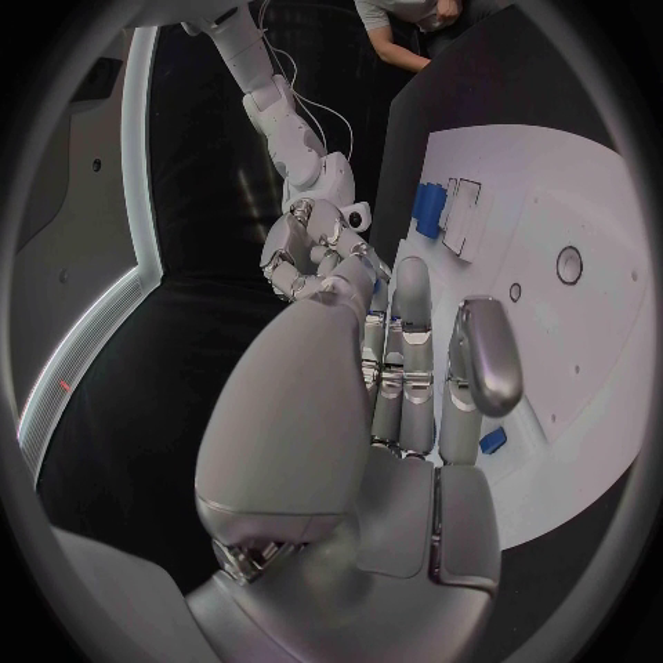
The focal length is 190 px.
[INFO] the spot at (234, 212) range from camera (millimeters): 1054
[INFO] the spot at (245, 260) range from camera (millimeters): 1242
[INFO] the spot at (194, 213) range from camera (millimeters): 1024
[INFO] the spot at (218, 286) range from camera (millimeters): 1228
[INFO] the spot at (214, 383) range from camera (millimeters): 772
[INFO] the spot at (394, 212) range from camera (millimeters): 423
